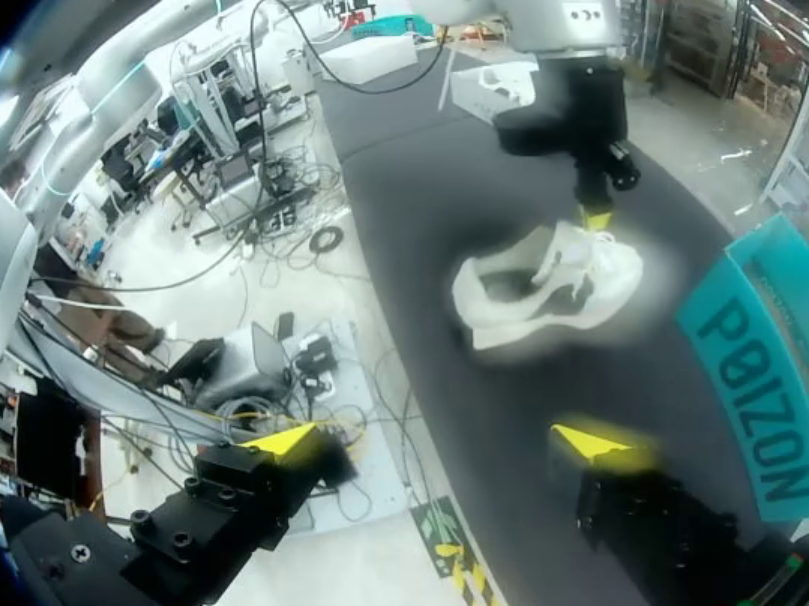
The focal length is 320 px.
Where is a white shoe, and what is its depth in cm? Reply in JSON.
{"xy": [571, 275], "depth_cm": 34.3}
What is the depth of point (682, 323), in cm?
37.8
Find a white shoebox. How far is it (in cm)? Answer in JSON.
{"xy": [369, 57], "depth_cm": 94.4}
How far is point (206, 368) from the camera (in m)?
0.943
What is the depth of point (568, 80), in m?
0.178
